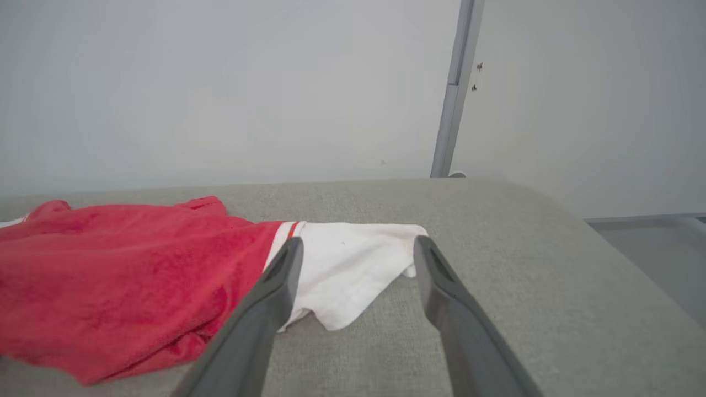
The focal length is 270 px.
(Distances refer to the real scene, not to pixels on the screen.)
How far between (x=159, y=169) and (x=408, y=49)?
0.454 meters

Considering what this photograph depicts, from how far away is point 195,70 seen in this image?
0.392 metres

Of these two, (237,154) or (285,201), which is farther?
(237,154)

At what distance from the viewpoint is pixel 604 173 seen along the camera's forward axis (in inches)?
26.50

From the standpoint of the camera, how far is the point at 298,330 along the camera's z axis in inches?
7.07

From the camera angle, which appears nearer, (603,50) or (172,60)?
(172,60)

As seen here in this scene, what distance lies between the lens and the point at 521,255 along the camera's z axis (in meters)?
0.249

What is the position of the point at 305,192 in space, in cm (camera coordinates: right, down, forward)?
(-5.6, -0.5, 32.9)

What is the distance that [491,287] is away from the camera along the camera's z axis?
215 mm

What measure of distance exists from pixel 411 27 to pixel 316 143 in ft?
0.758

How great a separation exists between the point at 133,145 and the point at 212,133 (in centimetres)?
12.7

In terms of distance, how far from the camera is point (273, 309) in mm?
81

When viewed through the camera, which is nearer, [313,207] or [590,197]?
[313,207]

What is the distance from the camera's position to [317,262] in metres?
0.198

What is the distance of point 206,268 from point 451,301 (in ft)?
0.508

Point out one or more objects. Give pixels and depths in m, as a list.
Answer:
- garment (110, 275): 0.155 m
- vertical grey post (455, 89): 0.502 m

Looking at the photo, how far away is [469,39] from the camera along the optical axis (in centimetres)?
46.3

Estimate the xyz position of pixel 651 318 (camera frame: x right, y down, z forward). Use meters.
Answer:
(0.233, 0.095, 0.198)
